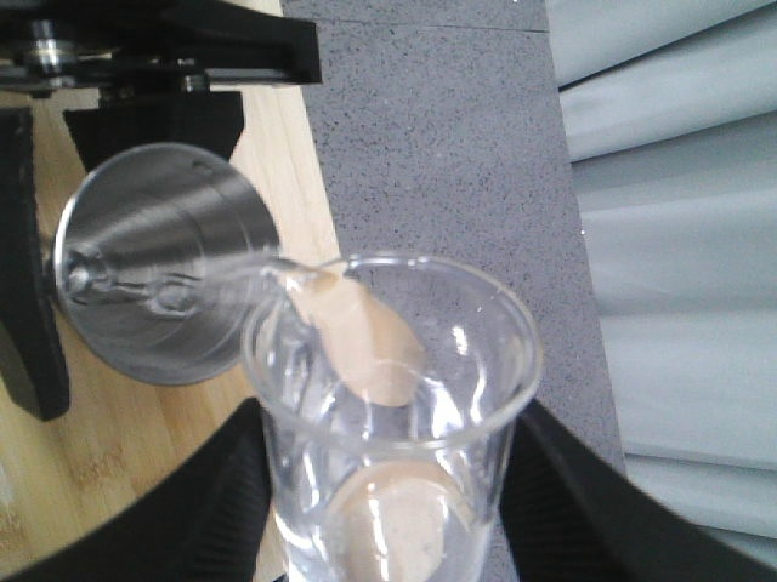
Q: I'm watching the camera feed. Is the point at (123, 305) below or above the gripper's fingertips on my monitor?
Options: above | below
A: above
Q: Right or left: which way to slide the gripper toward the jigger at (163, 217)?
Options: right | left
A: left
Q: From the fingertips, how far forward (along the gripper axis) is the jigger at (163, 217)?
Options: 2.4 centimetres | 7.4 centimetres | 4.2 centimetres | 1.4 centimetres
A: 2.4 centimetres
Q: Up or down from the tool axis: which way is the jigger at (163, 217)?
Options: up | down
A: up
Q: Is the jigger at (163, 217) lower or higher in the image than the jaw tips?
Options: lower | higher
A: higher
